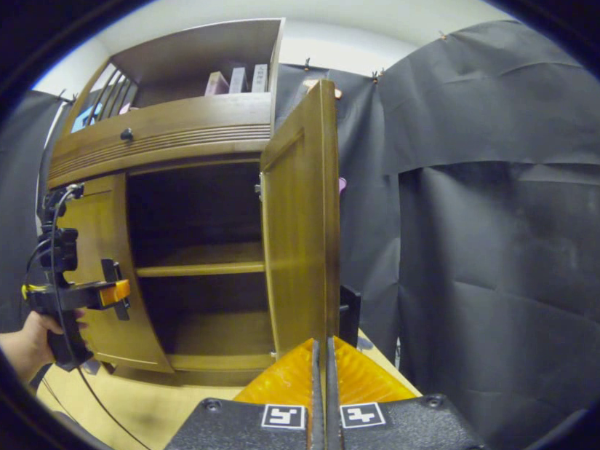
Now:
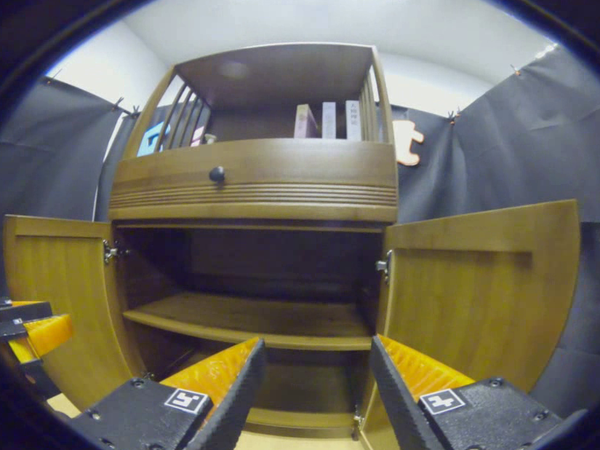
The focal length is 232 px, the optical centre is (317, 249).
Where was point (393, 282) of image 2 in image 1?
[264, 200]
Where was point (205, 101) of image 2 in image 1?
[133, 80]
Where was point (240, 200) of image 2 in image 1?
[143, 151]
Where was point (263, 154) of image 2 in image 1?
[166, 113]
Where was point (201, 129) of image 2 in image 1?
[128, 104]
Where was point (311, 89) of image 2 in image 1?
[229, 59]
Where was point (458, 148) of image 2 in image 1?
[378, 103]
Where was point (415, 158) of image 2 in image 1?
hidden
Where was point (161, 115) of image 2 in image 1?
[93, 98]
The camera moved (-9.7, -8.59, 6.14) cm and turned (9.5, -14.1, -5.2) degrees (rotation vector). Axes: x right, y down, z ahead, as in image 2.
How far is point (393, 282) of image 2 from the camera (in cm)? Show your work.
Same point in image 1: (264, 200)
Lens distortion: too large to triangulate
Depth ≈ 32.7 cm
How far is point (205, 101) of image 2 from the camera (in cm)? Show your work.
Same point in image 1: (133, 80)
Lens distortion: too large to triangulate
Depth ≈ 65.3 cm
